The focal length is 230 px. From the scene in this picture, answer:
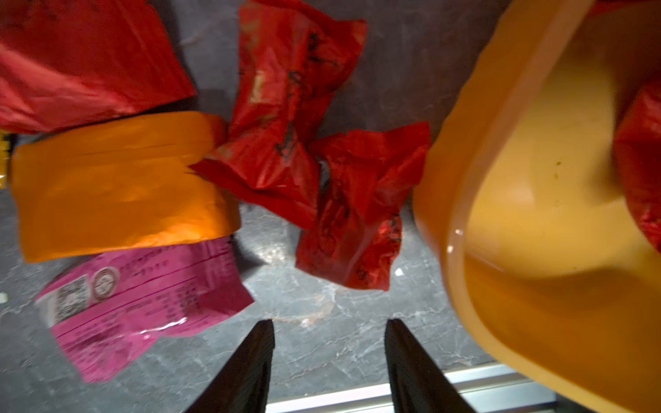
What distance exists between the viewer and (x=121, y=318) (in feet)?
0.35

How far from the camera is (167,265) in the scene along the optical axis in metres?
0.11

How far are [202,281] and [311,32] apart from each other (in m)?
0.12

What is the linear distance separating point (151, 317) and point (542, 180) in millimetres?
208

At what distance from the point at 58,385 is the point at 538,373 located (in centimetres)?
28.6

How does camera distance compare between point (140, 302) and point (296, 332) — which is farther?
point (296, 332)

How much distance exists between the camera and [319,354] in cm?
15.8

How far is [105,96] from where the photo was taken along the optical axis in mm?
98

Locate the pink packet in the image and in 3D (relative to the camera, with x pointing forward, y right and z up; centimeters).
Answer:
(143,303), at (10.7, -8.5, -4.3)

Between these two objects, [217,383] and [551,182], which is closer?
[217,383]

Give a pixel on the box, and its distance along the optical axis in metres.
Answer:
[536, 214], 0.131 metres

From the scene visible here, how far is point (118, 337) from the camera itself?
10.5 cm

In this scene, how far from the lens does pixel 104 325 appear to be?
0.11 meters

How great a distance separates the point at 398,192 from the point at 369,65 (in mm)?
65

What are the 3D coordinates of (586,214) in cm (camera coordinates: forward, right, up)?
(13.1, 14.7, -0.6)

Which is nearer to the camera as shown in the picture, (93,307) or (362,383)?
(93,307)

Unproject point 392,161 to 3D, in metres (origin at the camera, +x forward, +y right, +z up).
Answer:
(0.095, 0.027, 0.016)

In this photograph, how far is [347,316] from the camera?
15.2cm

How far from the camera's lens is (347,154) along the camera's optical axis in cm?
9.4
